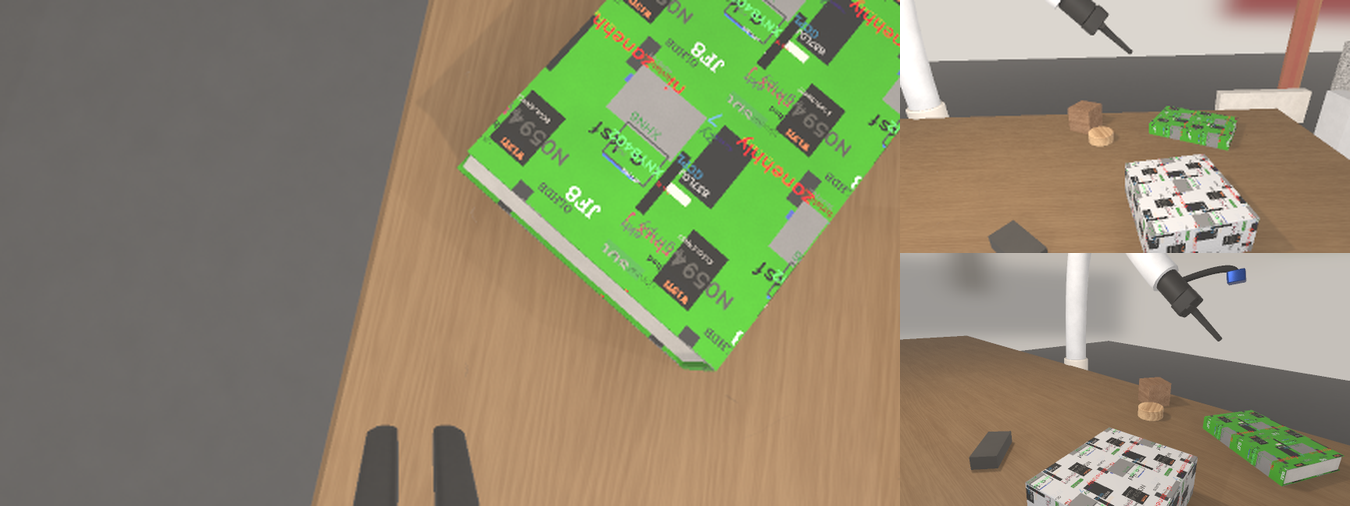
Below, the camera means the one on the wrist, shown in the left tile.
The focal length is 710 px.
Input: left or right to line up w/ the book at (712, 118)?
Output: The answer is right.
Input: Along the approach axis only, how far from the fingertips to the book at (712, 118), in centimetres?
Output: I'd say 17.1 cm.
